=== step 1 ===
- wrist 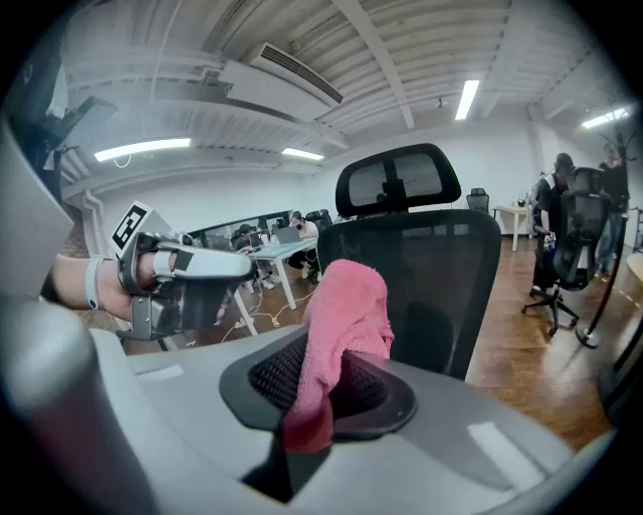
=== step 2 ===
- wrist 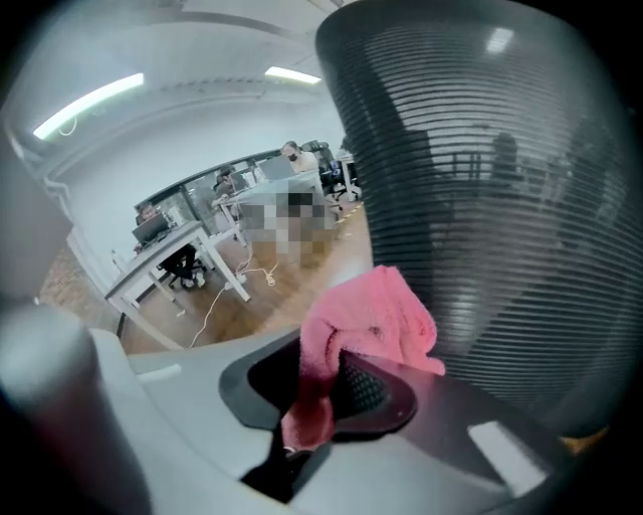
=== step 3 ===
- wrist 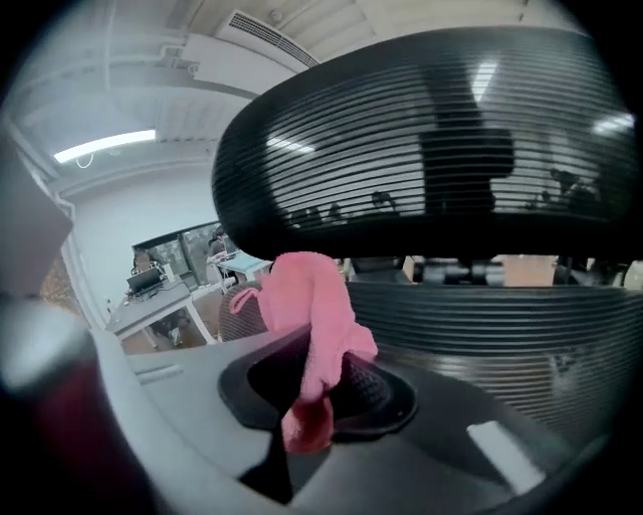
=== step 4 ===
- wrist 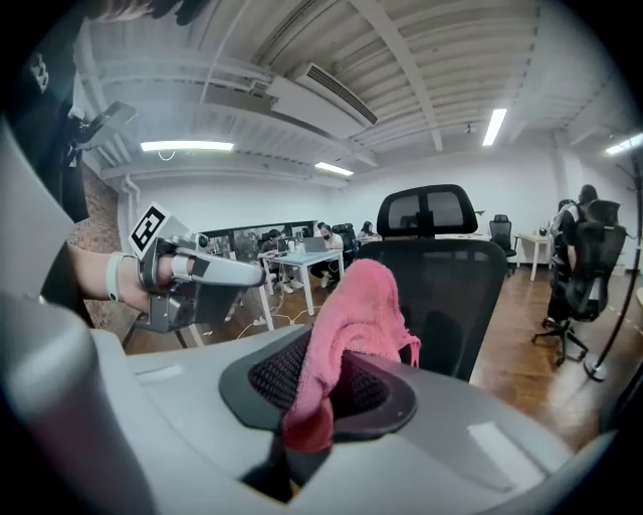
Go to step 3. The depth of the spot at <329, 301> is 9.6 centimetres.
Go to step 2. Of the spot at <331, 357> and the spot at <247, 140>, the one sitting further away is the spot at <247, 140>.
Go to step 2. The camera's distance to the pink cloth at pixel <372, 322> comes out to 9.3 centimetres.
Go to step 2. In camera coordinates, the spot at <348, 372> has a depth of 7.5 centimetres.
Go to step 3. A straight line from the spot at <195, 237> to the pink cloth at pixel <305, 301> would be 352.4 centimetres long.
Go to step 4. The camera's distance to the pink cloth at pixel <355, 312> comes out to 9.4 centimetres.
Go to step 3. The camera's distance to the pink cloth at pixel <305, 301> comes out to 10.2 centimetres.
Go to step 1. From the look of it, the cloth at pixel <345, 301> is 9.0 centimetres from the camera.
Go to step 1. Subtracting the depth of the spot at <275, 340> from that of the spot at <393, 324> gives 29.0 centimetres.
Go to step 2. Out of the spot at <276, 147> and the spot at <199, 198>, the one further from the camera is the spot at <276, 147>.
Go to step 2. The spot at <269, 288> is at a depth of 133.6 centimetres.
